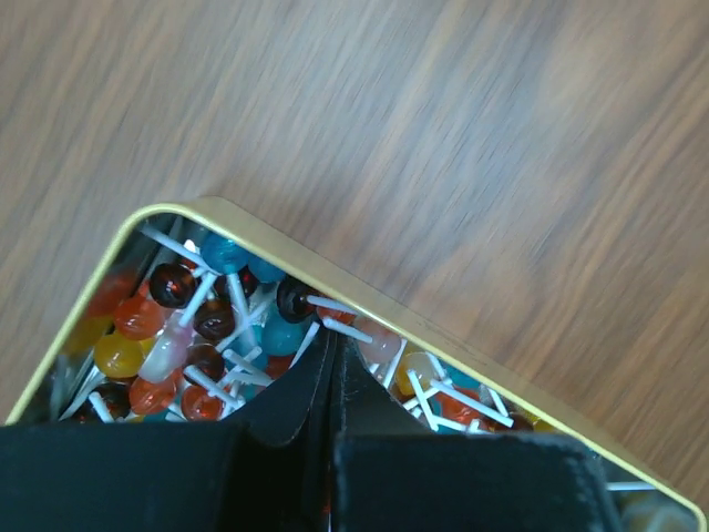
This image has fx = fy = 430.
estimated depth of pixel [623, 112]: 0.155 m
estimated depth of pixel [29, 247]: 0.137 m
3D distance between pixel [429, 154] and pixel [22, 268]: 0.139 m
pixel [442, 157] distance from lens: 0.149 m
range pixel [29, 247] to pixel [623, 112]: 0.209 m
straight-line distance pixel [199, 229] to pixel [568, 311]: 0.139 m
